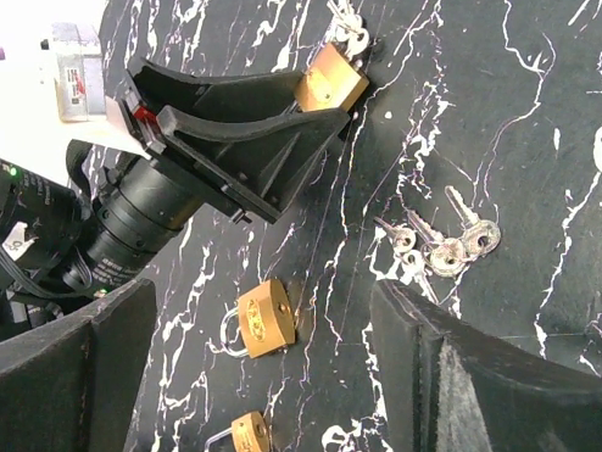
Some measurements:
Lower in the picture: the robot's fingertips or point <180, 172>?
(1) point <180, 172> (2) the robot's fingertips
2

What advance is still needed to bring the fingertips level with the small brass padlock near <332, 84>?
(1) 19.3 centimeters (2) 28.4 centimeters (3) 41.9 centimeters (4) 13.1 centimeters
1

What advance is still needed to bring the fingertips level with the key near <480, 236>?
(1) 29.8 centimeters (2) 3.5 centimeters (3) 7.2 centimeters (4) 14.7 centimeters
3

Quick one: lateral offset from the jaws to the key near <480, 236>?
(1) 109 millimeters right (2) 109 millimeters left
1

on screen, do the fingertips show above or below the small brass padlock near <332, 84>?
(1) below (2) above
1

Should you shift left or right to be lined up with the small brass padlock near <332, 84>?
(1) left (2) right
2

